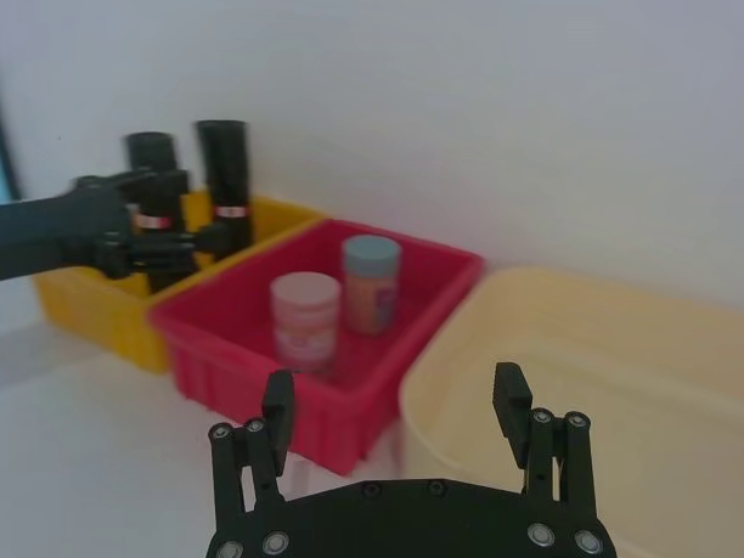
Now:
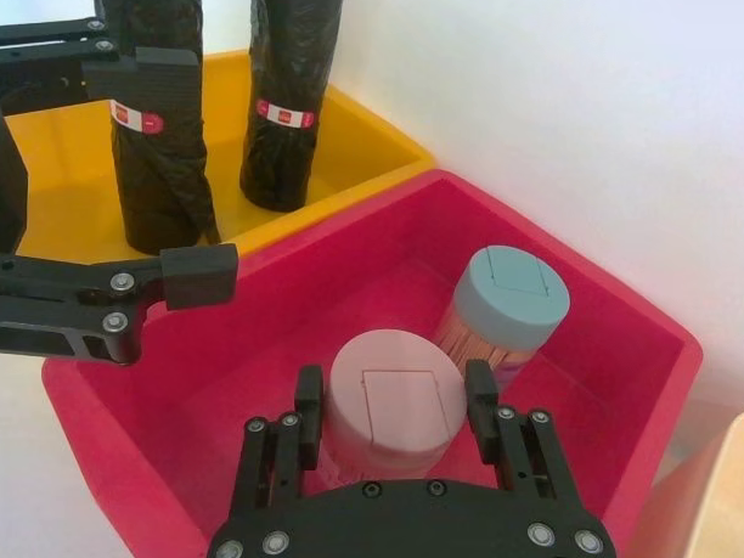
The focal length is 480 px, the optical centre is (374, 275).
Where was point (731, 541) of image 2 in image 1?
[531, 352]
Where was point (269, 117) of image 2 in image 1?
[223, 214]
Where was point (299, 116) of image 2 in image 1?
[239, 209]
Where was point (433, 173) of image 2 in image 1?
[322, 220]
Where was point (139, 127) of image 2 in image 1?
[156, 225]
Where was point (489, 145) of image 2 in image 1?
[348, 197]
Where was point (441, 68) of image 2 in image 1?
[311, 166]
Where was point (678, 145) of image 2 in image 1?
[429, 165]
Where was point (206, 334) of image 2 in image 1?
[217, 311]
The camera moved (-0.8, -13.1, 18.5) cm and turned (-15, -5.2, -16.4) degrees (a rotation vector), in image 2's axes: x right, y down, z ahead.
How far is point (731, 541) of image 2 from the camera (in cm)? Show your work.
Match in image 1: (531, 352)
Lens distortion: small
Corrected for the turn = (531, 352) rotated by (15, 5.2, 16.4) degrees = (566, 276)
Disparity in y = 276 - 541 = -265 px
Pixels from centre = 276 - 275 = 1 px
Depth = (focal length * move down - pixels from centre * move ahead) / disparity = (480 * (-13.1) - 1 * 18.5) / (-265) = (-6288 - 18.5) / (-265) = -6306.5 / (-265) = 23.8 cm
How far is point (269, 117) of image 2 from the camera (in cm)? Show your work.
Match in image 1: (223, 214)
Lens distortion: small
Corrected for the turn = (223, 214) rotated by (15, 5.2, 16.4) degrees = (302, 46)
Disparity in y = 46 - 117 = -71 px
Pixels from centre = 46 - 275 = -229 px
Depth = (focal length * move down - pixels from centre * move ahead) / disparity = (480 * (-13.1) - (-229) * 18.5) / (-71) = (-6288 - (-4236.5)) / (-71) = -2051.5 / (-71) = 28.9 cm
